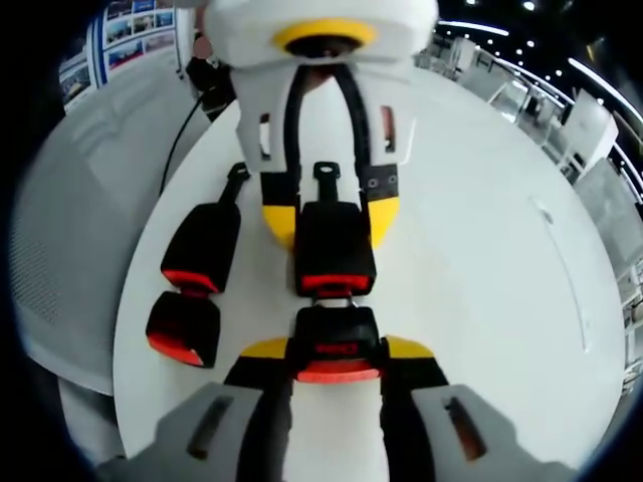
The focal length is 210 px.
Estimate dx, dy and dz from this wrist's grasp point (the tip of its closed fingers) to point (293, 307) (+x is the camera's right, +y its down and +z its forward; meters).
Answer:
(-0.029, -0.018, 0.018)

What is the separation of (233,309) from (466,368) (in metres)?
0.184

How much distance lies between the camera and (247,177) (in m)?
0.211

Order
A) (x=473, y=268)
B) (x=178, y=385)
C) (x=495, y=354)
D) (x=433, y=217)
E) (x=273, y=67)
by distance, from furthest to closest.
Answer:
(x=433, y=217) > (x=473, y=268) > (x=495, y=354) > (x=178, y=385) > (x=273, y=67)

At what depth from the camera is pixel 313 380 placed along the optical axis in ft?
0.334

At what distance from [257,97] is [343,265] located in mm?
107

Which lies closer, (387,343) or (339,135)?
(387,343)

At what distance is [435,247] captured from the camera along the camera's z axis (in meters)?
0.179

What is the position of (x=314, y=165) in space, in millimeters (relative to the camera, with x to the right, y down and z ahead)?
(-15, -85, 211)

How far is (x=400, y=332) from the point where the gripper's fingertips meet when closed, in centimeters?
4.8

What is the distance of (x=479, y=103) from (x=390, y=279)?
1.105 metres

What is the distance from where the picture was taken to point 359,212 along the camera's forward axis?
159 mm

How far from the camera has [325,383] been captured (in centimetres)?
10.3

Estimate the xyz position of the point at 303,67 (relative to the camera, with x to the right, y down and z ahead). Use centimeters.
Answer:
(-1.3, -9.1, 8.0)

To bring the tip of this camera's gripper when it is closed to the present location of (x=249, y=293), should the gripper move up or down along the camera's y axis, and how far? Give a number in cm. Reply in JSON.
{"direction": "up", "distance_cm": 2.6}

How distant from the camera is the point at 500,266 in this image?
0.171m

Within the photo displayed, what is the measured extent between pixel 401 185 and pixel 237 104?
387mm

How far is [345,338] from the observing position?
0.361 ft

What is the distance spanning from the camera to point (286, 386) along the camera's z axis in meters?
0.074

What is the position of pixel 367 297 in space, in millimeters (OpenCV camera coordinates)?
(28, 38, 150)

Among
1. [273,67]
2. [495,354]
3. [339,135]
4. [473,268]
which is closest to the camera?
[273,67]

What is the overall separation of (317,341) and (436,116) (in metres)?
0.513

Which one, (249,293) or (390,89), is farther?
(249,293)

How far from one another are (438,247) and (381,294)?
76 millimetres

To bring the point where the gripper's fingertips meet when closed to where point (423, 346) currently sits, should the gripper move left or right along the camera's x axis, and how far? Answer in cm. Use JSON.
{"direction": "right", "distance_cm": 4.2}

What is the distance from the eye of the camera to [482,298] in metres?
0.152

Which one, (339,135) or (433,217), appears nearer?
(433,217)
